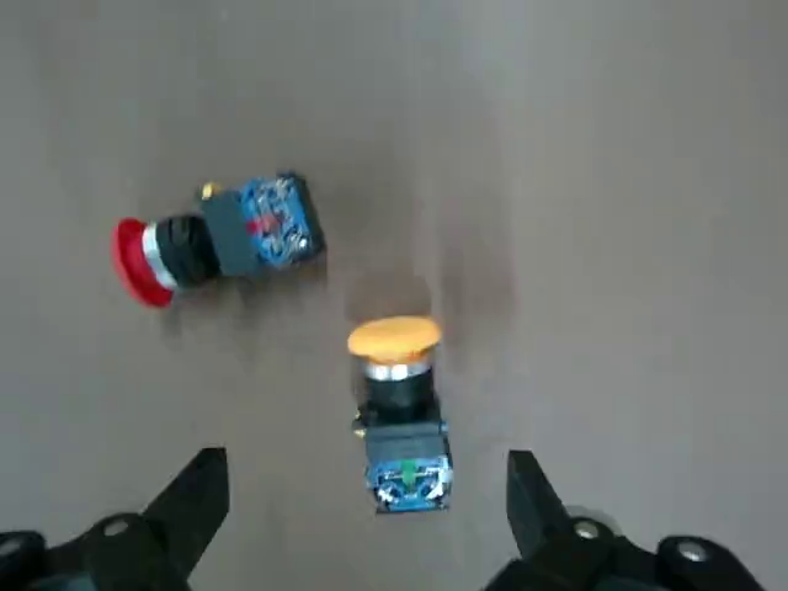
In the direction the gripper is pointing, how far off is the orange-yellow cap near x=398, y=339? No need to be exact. 3 cm
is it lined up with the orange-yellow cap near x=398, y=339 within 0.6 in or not No
